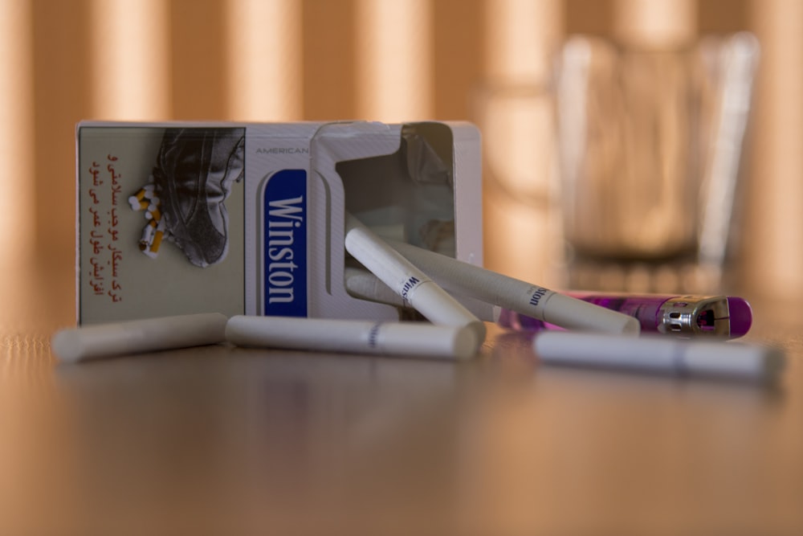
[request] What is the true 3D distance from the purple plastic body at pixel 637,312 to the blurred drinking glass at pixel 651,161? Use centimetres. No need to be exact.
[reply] 14 centimetres
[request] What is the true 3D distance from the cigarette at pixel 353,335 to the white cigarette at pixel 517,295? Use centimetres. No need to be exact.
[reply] 4 centimetres
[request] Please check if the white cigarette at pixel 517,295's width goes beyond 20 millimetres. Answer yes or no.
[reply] No
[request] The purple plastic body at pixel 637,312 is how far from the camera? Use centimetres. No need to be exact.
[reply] 33 centimetres
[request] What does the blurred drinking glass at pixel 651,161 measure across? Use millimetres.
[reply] 75 millimetres
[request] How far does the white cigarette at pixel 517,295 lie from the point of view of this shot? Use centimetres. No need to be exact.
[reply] 33 centimetres
